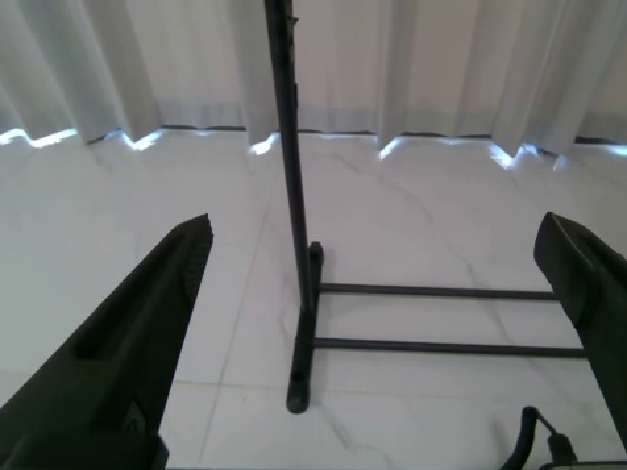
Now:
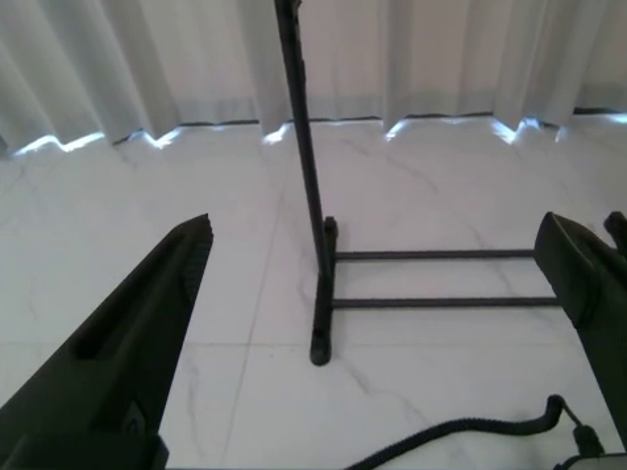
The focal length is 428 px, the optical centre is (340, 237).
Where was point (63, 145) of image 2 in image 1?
[33, 141]
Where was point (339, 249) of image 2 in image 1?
[324, 279]
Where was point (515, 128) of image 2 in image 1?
[514, 154]
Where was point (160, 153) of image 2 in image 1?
[138, 157]
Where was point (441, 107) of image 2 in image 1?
[439, 126]
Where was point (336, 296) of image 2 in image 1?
[318, 333]
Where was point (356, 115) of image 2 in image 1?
[349, 128]
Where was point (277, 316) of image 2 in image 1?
[253, 353]
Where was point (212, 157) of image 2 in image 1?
[194, 165]
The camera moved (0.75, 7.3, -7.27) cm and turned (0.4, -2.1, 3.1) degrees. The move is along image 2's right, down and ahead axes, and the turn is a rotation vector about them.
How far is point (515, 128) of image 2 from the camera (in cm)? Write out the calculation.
Match in image 1: (514, 154)
Lens distortion: small
With the camera's turn undone = (514, 154) rotated by (-0.4, 2.1, -3.1) degrees = (528, 146)
Shift in y = 146 - 128 = 18 px
Pixels from centre = 146 - 237 = -91 px
Depth = (focal length * move down - pixels from centre * move ahead) / shift = (428 * 7.3 - (-91) * (-7.27)) / 18 = (3124.4 - 661.57) / 18 = 2462.83 / 18 = 136.8 cm
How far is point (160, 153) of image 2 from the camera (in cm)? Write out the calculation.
Match in image 1: (138, 157)
Lens distortion: small
With the camera's turn undone = (138, 157) rotated by (-0.4, 2.1, -3.1) degrees = (153, 172)
Shift in y = 172 - 153 = 19 px
Pixels from centre = 172 - 237 = -65 px
Depth = (focal length * move down - pixels from centre * move ahead) / shift = (428 * 7.3 - (-65) * (-7.27)) / 19 = (3124.4 - 472.55) / 19 = 2651.85 / 19 = 139.6 cm
